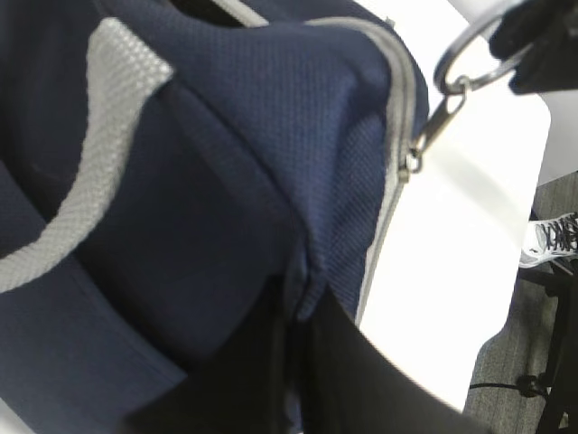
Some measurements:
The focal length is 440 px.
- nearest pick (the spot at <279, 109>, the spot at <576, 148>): spot at <279, 109>
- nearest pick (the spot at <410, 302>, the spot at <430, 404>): spot at <430, 404>
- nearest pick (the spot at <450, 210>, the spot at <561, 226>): spot at <450, 210>
